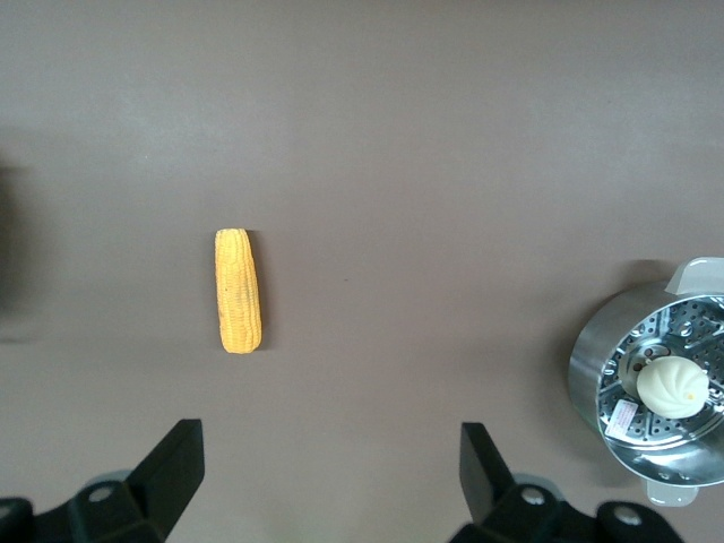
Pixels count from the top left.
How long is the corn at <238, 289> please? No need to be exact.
15 centimeters

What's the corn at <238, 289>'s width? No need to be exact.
5 centimeters

